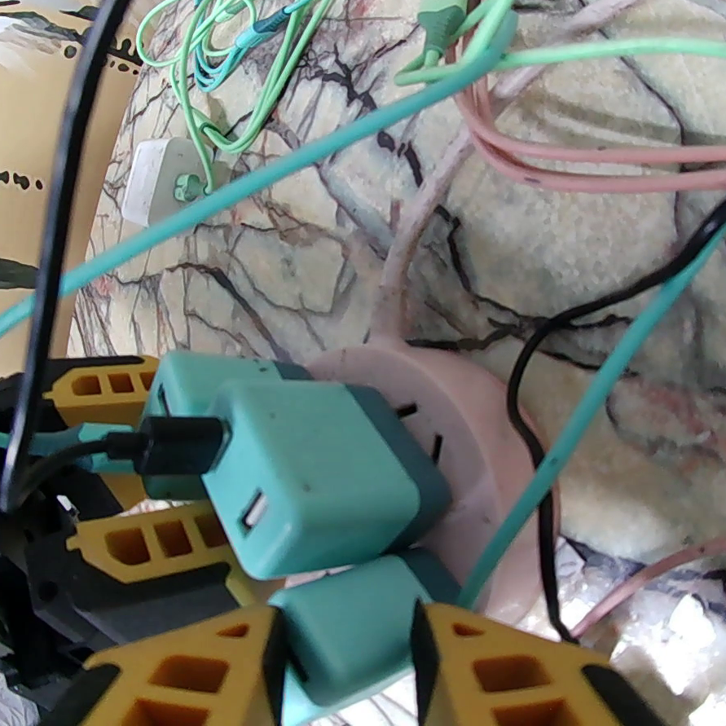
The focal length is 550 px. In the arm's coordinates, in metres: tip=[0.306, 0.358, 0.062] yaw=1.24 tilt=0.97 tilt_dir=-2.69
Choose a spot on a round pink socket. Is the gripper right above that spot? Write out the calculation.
Round pink socket: pixel (481, 422)
Going straight down, the gripper lands at: (475, 545)
Offset right in the picture ≈ -0.002 m
Offset up in the picture ≈ 0.029 m
Picture right, in the arm's axes = (cos(yaw), sin(yaw)) = (cos(1.24), sin(1.24)) = (0.325, 0.946)
Picture up, in the arm's axes = (-sin(yaw), cos(yaw)) = (-0.946, 0.325)
Move = offset right · picture right + offset up · picture up = -0.002 · (0.325, 0.946) + 0.029 · (-0.946, 0.325) = (-0.028, 0.008) m
Target = tip + move = (0.306, 0.358) + (-0.028, 0.008) = (0.278, 0.366) m
Length of the move = √((-0.028)² + 0.008²) = 0.029 m
Lined up (within 0.02 m)? 0.029 ≥ 0.02, so no
